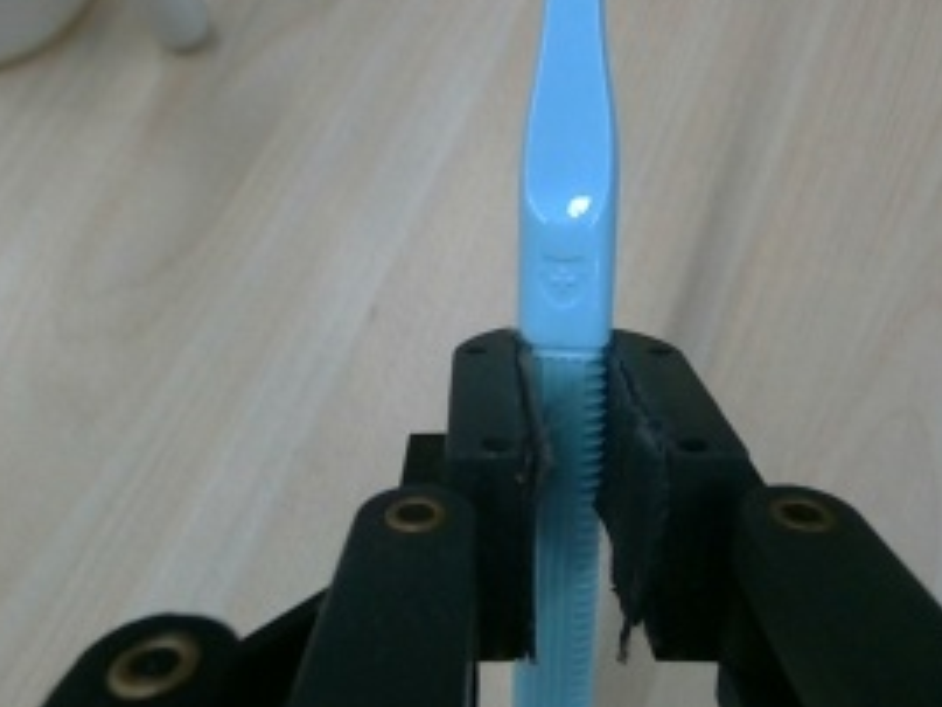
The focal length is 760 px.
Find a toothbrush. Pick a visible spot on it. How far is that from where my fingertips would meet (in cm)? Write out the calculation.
Where the fingertips would meet: pixel (565, 390), depth ≈ 11.4 cm
Toothbrush: pixel (569, 215), depth ≈ 9.0 cm
Ahead = object depth - fingertip depth = 9.0 - 11.4 = -2.4 cm
Right of the fingertips ≈ -0.2 cm
Down from the fingertips ≈ -2.2 cm
Total distance = sqrt(ahead^2 + right^2 + down^2) = sqrt((-2.4)^2 + (-0.2)^2 + (-2.2)^2) = 3.3 cm
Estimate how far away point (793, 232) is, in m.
0.188
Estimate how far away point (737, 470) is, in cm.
7.0
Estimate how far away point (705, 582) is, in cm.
7.2
